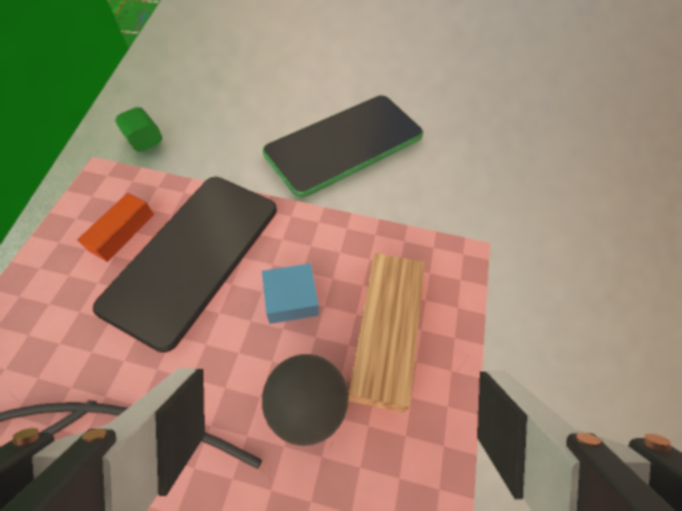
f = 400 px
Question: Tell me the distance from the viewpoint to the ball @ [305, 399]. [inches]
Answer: 9.3 inches.

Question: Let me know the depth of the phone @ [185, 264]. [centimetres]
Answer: Its depth is about 33.4 centimetres.

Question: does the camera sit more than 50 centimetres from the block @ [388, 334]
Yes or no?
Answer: no

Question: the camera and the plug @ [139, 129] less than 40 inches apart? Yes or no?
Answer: yes

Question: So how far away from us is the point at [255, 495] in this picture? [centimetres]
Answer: I'd estimate 25.8 centimetres.

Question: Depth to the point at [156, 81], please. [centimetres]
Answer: I'd estimate 46.5 centimetres.

